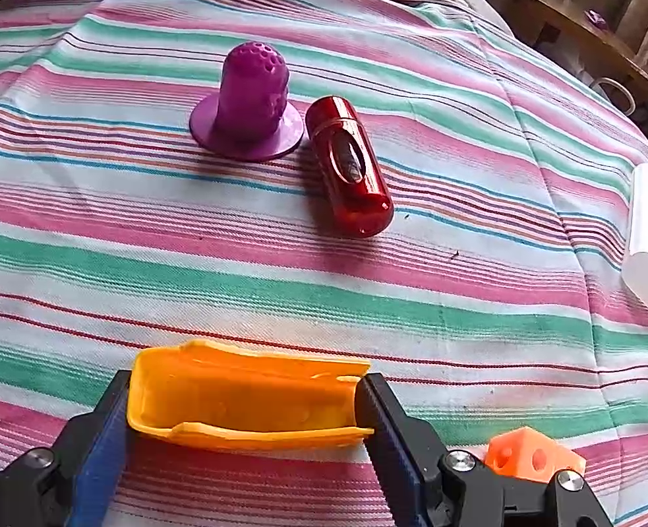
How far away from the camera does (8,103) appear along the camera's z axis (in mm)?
157

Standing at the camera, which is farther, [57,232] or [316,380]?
[57,232]

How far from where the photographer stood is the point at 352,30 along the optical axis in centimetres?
27.3

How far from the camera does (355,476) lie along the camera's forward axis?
116mm

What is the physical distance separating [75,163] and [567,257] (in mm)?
258

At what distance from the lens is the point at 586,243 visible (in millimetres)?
213

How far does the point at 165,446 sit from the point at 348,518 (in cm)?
6.1

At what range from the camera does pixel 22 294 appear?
4.54 inches

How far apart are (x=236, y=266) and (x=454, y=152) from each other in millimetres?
150

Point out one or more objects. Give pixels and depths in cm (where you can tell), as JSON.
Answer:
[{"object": "red capsule-shaped case", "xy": [347, 167], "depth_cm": 16.2}, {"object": "purple perforated cap", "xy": [252, 101], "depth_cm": 16.8}, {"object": "orange cube", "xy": [532, 460], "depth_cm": 11.0}, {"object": "long orange-yellow plastic shell", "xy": [245, 398], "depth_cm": 10.7}, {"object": "wooden shelf", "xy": [561, 8]}]

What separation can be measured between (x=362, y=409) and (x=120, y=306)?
8.7 cm

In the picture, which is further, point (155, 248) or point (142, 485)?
point (155, 248)

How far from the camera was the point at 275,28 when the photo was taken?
0.827 ft

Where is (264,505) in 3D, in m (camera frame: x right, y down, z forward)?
(-0.015, 0.071, 0.104)

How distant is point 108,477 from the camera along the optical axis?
0.08 m

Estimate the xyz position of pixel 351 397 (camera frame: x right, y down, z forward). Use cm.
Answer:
(0.9, 3.8, 11.3)

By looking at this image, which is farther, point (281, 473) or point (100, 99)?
point (100, 99)

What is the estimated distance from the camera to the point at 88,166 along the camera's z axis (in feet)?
0.51
